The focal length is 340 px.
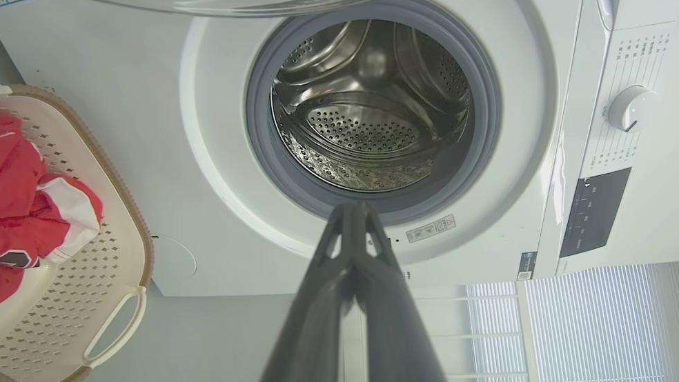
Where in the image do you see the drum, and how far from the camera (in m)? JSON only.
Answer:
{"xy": [371, 107], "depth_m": 0.803}

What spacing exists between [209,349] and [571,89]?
941 millimetres

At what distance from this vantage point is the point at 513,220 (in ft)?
1.636

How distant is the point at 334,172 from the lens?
59.1cm

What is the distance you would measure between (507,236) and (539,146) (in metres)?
0.154

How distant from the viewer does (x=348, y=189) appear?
58.1 centimetres

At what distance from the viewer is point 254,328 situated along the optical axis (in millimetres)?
1106

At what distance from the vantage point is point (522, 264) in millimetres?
546

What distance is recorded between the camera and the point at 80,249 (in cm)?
50.5

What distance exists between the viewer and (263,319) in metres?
1.166

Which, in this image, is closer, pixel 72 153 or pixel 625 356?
pixel 72 153

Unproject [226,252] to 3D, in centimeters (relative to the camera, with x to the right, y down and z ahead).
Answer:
(-19.6, 10.7, 60.7)

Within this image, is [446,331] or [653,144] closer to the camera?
[653,144]

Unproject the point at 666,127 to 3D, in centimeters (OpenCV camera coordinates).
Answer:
(44.6, -8.7, 41.7)

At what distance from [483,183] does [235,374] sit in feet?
2.897

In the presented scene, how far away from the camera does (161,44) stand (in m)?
0.419

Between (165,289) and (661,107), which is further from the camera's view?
(165,289)

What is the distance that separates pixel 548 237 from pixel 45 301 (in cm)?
73.4
